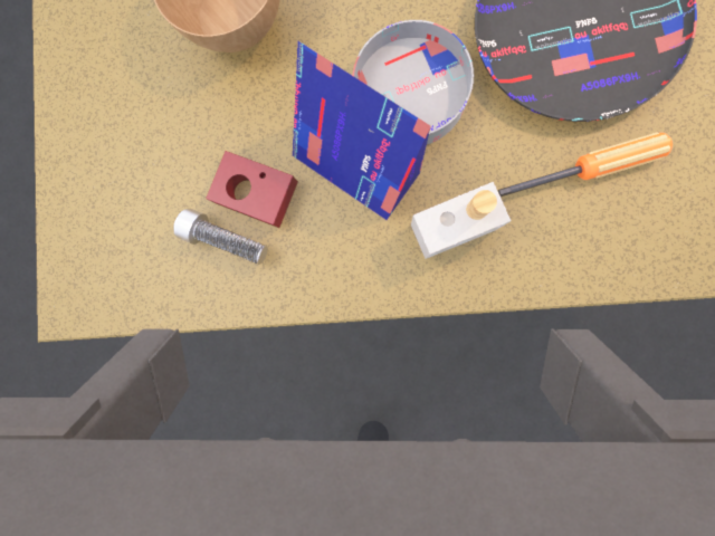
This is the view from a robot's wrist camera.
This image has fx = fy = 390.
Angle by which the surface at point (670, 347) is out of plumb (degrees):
90
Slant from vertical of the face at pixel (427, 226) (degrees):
89
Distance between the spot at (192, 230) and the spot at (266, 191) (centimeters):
7.7
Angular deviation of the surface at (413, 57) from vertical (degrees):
90
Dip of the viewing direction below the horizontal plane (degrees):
84
